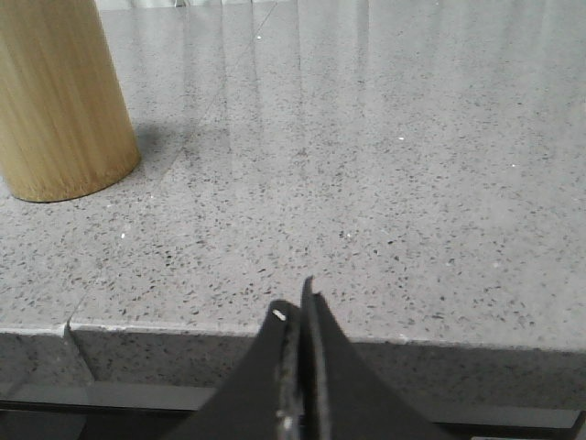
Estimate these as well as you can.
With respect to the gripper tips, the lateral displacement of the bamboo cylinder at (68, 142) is 12.5 cm left.
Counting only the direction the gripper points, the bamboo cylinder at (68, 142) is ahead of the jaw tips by 14.5 cm.
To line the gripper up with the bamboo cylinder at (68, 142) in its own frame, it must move 1.8 cm up.
